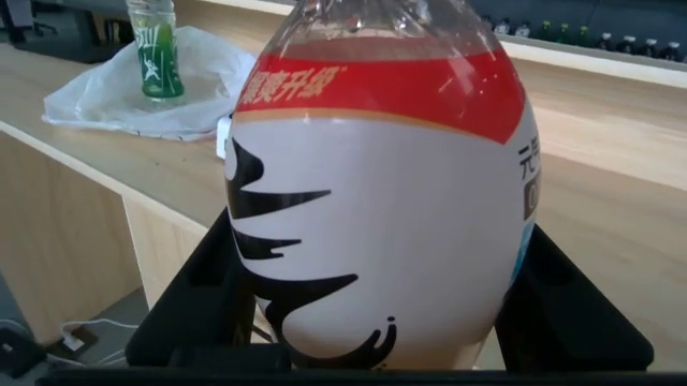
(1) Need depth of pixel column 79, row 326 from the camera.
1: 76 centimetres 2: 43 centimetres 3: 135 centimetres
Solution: 3: 135 centimetres
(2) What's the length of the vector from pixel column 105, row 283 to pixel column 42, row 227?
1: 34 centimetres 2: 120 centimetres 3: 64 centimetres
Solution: 1: 34 centimetres
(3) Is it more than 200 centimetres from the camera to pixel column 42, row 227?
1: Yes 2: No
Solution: 2: No
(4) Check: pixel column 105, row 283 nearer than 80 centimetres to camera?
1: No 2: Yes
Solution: 1: No
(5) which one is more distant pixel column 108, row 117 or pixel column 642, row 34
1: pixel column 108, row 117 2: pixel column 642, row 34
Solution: 2: pixel column 642, row 34
